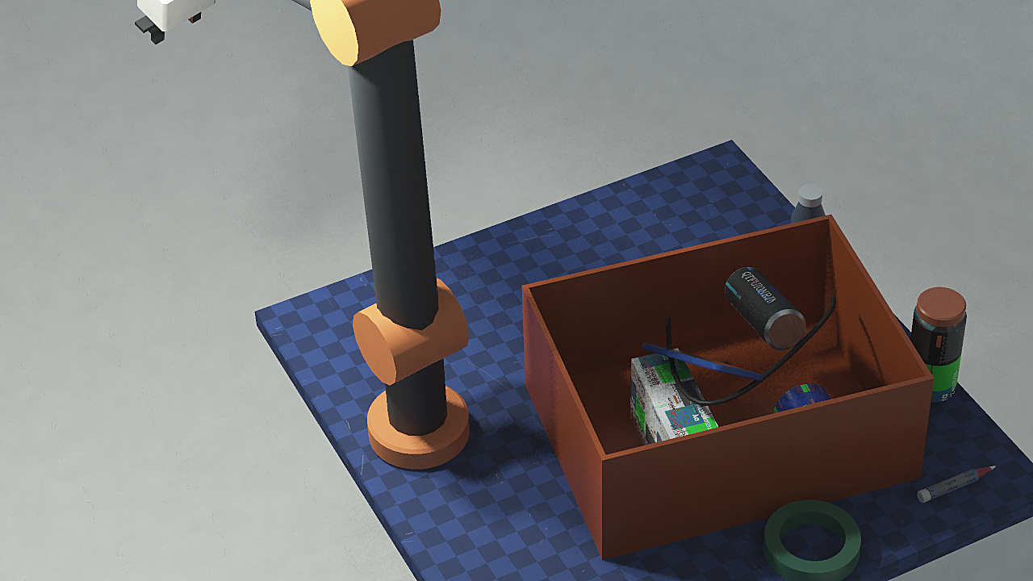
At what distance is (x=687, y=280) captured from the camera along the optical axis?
2.841 m

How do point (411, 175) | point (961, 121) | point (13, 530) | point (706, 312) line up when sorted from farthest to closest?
point (961, 121), point (13, 530), point (706, 312), point (411, 175)

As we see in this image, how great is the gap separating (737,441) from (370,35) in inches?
25.06

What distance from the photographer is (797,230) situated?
9.322 feet

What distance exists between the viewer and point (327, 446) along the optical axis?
4.042m

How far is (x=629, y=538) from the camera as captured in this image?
2665mm

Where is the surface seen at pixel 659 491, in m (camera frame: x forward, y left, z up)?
(2.625, -0.163, -0.228)

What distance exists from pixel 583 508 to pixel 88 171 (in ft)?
7.103

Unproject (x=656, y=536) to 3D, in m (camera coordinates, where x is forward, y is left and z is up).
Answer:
(2.677, -0.162, -0.285)

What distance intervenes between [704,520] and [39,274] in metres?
2.062

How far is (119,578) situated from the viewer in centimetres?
383.6

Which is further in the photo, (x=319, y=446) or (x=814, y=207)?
(x=319, y=446)

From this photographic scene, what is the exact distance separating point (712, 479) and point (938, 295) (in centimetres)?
37.7

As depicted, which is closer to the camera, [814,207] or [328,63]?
[814,207]

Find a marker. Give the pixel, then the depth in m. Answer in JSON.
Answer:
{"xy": [952, 483], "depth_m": 2.730}

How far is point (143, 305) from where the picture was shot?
431.8cm

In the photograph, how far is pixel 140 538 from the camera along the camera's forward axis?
3899mm

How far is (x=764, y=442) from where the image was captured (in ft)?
8.610
